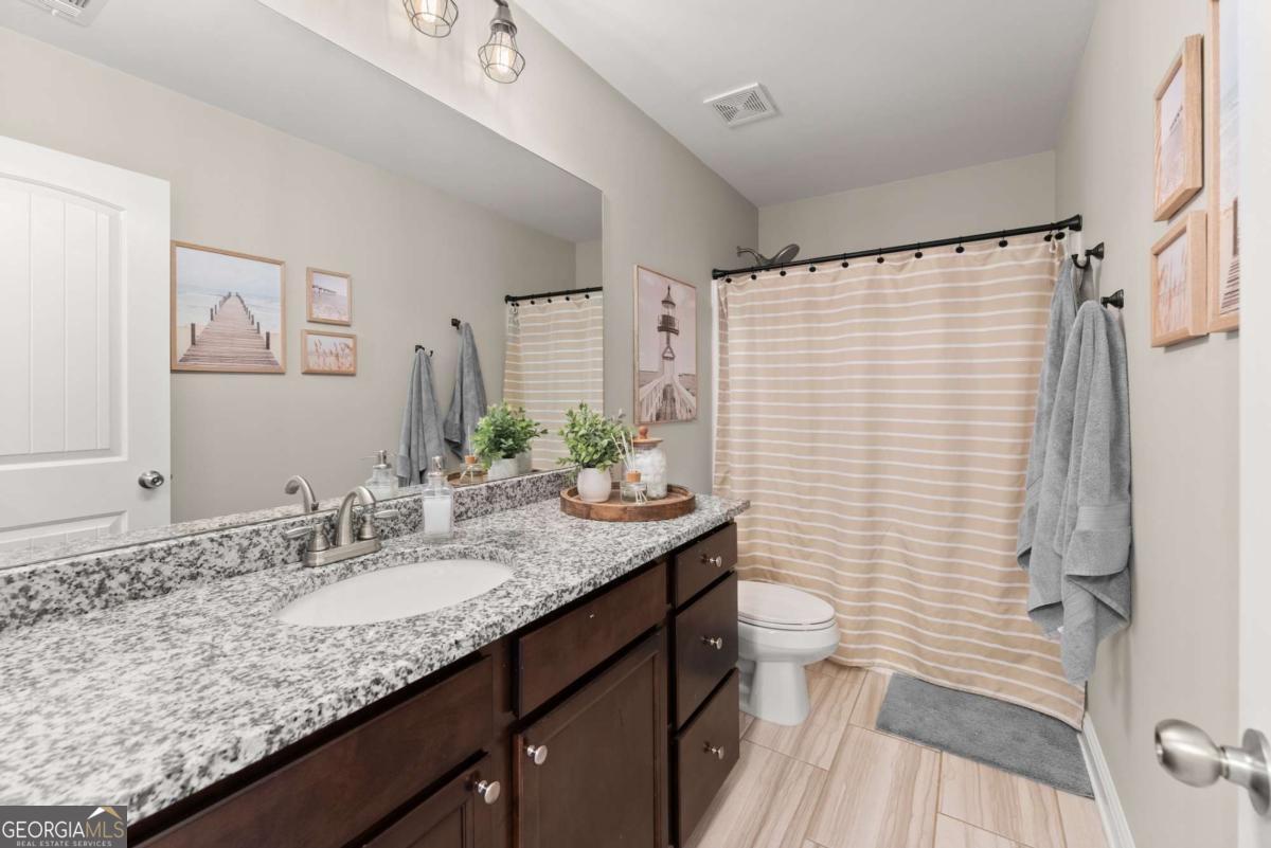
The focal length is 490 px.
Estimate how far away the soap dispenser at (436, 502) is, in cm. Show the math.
Edges: (438, 456), (437, 539)
Physical size ≈ 20.9 cm
Size in the image = sqrt((438 - 437)^2 + (539 - 456)^2) = 83 px
Distance = focal length * physical size / size in the image = 490 * 20.9 / 83 = 123.4 cm
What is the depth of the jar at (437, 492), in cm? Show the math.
Edges: (438, 455), (437, 539)
Physical size ≈ 21.0 cm
Size in the image = sqrt((438 - 437)^2 + (539 - 455)^2) = 84 px
Distance = focal length * physical size / size in the image = 490 * 21.0 / 84 = 122.5 cm
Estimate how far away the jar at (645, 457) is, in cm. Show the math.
Edges: (643, 425), (648, 497)
Physical size ≈ 25.4 cm
Size in the image = sqrt((648 - 643)^2 + (497 - 425)^2) = 72 px
Distance = focal length * physical size / size in the image = 490 * 25.4 / 72 = 172.9 cm
